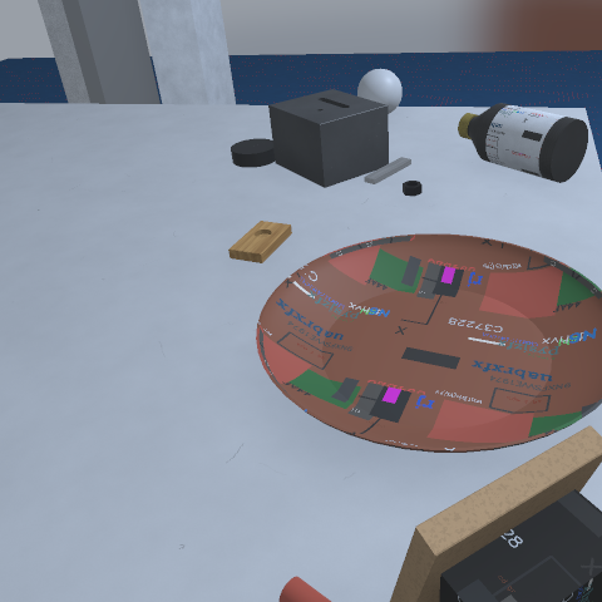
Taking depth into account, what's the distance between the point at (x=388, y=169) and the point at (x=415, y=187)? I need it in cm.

~7cm.

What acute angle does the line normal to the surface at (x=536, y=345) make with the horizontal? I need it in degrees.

~90°.

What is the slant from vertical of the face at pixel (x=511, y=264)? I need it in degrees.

~55°.

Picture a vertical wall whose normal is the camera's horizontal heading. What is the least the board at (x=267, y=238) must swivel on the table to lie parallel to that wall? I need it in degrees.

~65°.

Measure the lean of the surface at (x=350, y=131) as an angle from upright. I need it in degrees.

~0°.

